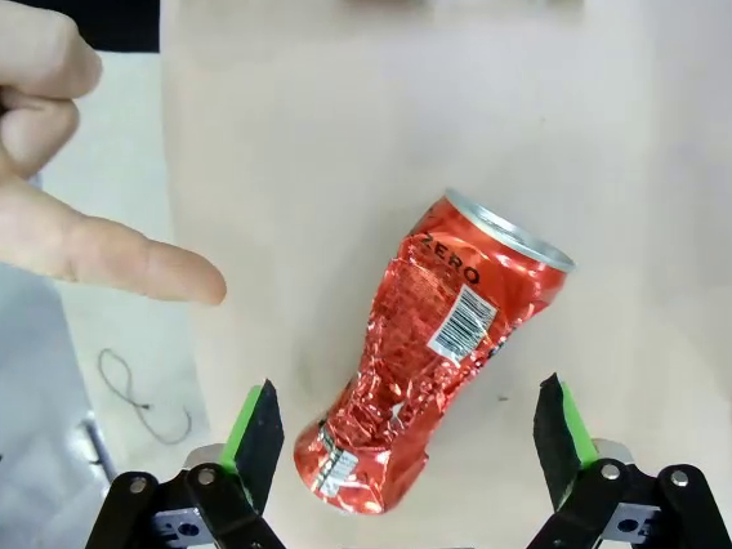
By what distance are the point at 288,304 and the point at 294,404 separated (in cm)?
4.9

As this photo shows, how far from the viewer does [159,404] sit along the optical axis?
1.331 m

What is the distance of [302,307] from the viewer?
0.646 feet

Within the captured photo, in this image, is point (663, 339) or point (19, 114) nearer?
point (19, 114)

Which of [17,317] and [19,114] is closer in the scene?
[19,114]

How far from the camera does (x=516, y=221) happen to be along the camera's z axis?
6.79 inches

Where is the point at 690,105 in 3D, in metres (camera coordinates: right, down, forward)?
(0.129, -0.068, 0.147)

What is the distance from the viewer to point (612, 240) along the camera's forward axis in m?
0.167

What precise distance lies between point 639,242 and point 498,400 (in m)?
0.089

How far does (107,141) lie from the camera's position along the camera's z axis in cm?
115.3

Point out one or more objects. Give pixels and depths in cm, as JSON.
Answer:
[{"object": "dented red aluminium can", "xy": [431, 357], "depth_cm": 14.7}, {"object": "tan desk", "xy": [661, 148], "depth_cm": 15.4}]

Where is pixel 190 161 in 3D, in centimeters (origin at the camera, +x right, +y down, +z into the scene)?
(-7.7, -4.9, 19.1)

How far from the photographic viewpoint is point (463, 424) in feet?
0.649

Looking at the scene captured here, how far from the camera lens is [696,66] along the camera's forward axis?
14.2cm

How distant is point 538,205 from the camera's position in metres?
0.169

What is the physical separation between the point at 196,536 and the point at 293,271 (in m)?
0.121

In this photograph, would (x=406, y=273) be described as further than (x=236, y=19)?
No

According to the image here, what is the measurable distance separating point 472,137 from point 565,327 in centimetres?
8.5
